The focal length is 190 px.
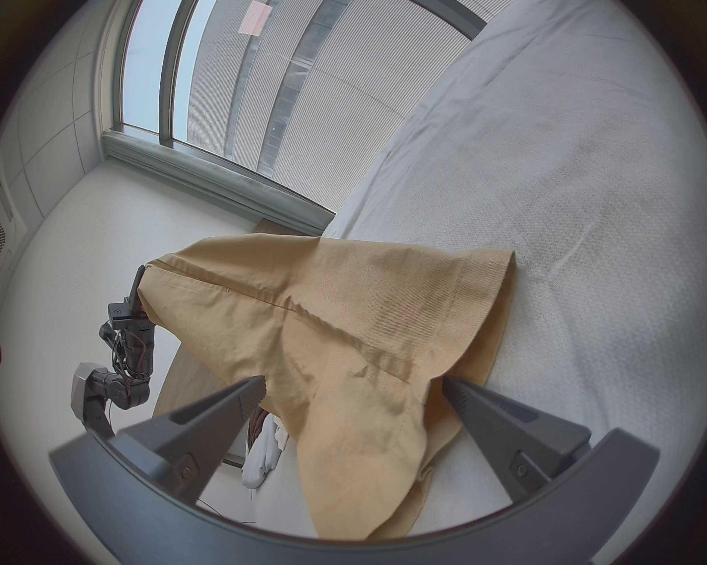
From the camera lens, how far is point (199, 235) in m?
1.094

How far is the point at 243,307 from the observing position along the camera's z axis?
199mm

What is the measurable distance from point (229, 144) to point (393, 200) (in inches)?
57.20

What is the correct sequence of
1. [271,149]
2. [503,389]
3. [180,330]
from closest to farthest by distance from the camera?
[503,389] → [180,330] → [271,149]

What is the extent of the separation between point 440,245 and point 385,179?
0.365 meters

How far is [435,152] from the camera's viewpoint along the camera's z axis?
24.2 cm

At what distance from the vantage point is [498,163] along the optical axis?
12.0 centimetres

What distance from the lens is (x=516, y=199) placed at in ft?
0.317

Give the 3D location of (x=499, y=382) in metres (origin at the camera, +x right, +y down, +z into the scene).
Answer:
(0.070, 0.048, 0.071)

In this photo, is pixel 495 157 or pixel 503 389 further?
pixel 495 157

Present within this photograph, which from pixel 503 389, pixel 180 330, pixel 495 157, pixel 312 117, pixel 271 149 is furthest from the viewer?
pixel 271 149

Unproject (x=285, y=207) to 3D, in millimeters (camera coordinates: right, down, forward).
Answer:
(-460, -511, 1203)

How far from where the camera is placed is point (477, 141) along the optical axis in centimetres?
15.6

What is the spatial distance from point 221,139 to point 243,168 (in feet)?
0.916

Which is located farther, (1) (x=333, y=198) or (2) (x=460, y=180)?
(1) (x=333, y=198)

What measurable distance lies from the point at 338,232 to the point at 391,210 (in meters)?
0.496

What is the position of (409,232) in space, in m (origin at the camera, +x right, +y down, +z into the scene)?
(0.067, -0.061, 0.222)

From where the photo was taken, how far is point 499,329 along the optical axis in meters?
0.082

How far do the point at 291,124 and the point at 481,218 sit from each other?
4.230 ft

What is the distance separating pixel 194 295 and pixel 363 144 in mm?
1153

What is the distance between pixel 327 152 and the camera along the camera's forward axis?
103.2cm

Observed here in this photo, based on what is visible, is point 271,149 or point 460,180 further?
point 271,149

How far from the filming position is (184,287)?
0.609 ft
